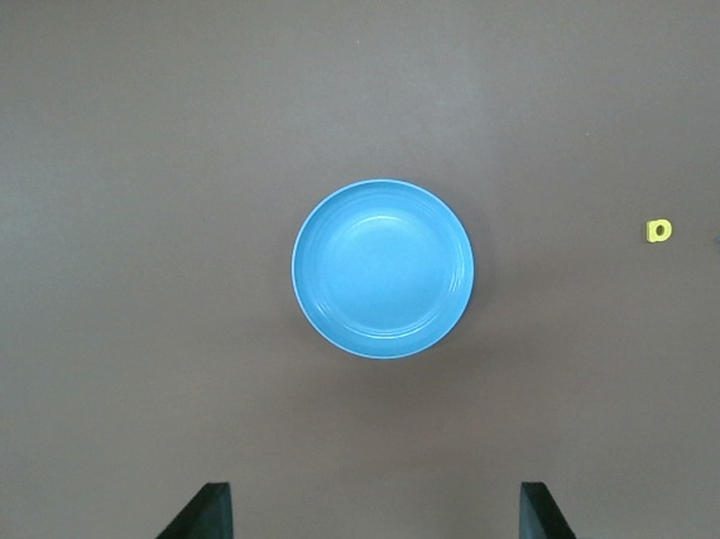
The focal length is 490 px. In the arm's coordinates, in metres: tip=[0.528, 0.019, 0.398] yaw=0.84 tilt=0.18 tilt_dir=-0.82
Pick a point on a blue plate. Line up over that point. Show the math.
Blue plate: pixel (383, 264)
Where the gripper would land: (403, 270)
Gap right in the picture ≈ -0.022 m
Gap up in the picture ≈ 0.007 m
Picture right, in the arm's axes = (cos(yaw), sin(yaw)) = (cos(0.84), sin(0.84)) = (0.667, 0.745)
Picture up, in the arm's axes = (-sin(yaw), cos(yaw)) = (-0.745, 0.667)
Move = gap right × picture right + gap up × picture up = -0.022 × (0.667, 0.745) + 0.007 × (-0.745, 0.667) = (-0.020, -0.012) m
Target = tip + move = (0.528, 0.019) + (-0.020, -0.012) = (0.508, 0.007) m
Distance to move = √((-0.020)² + (-0.012)²) = 0.023 m
Already lined up (within 0.02 m)? 0.023 ≥ 0.02, so no
